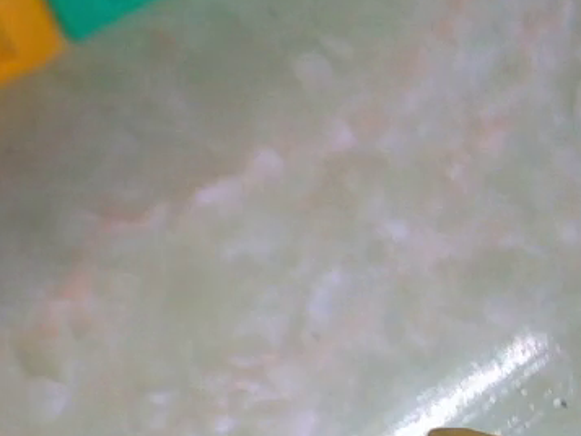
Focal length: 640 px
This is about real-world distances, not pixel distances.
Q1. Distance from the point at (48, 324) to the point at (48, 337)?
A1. 0.4 centimetres.

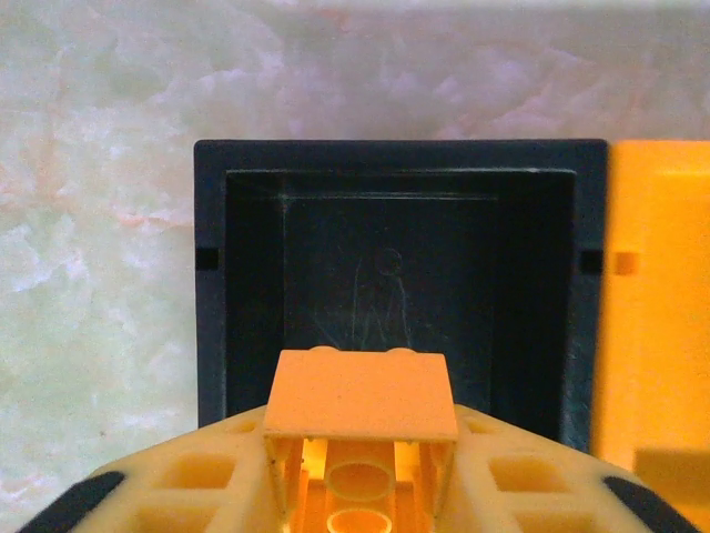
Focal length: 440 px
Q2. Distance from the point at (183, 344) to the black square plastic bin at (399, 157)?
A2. 14.9 centimetres.

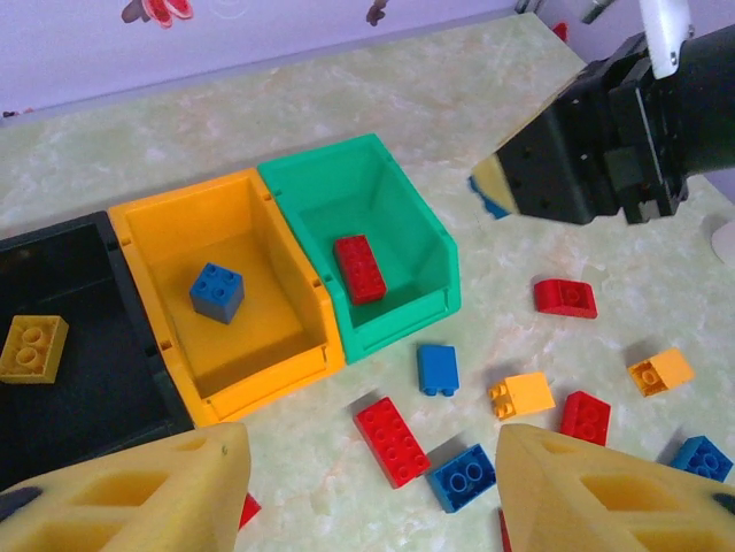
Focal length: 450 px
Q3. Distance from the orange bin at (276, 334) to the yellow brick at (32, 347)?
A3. 18.1 centimetres.

